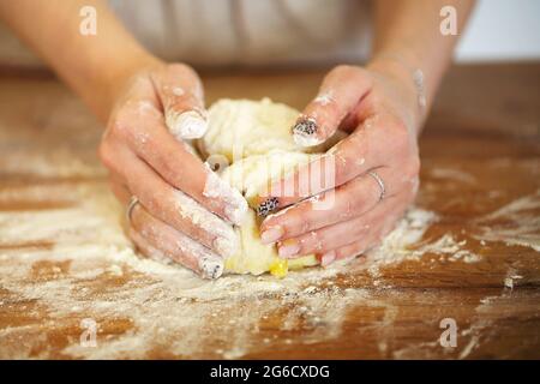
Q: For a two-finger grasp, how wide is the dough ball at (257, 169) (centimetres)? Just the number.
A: 10.5
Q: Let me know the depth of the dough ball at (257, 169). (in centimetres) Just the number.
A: 56.1
